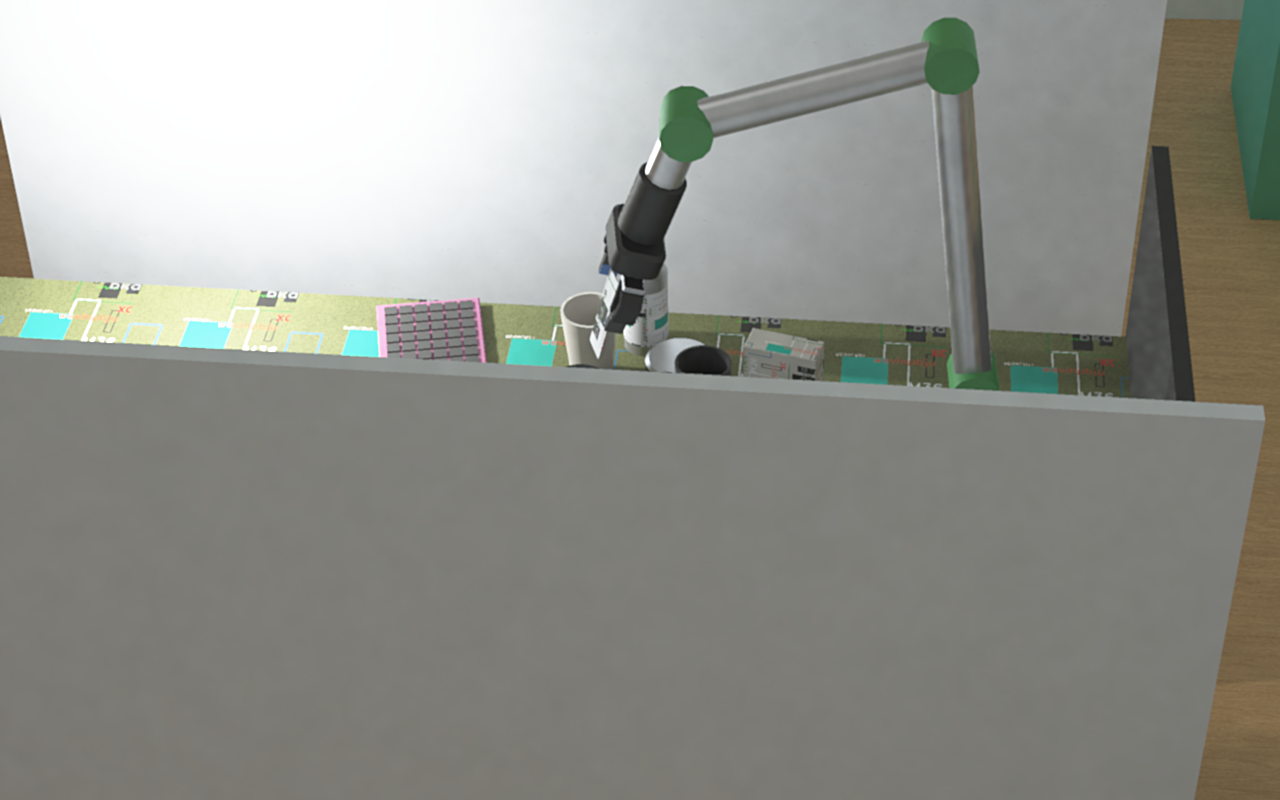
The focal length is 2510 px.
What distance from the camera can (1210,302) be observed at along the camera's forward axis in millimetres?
4584

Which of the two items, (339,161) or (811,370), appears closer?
(811,370)

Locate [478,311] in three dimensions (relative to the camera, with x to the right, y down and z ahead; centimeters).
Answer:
(-20.2, -11.1, 314.4)

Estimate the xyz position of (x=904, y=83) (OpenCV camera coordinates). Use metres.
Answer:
(0.260, -0.312, 2.468)

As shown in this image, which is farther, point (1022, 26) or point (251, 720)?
point (1022, 26)

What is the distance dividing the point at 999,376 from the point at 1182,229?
1835mm

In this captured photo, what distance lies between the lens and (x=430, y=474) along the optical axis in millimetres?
2263

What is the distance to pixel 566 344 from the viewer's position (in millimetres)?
3022

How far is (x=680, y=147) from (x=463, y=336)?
68.2cm

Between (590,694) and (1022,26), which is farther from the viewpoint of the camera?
(1022,26)

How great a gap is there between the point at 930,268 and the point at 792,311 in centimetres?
20.0

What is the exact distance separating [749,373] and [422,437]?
2.297 ft

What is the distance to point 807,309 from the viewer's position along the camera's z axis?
3.401m

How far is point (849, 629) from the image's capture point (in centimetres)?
233.0

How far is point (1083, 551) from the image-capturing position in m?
2.239

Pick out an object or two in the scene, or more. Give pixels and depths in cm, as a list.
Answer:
- card (603, 314): 269.1 cm

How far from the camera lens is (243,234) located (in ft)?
11.223

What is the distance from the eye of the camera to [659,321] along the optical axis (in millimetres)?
3063
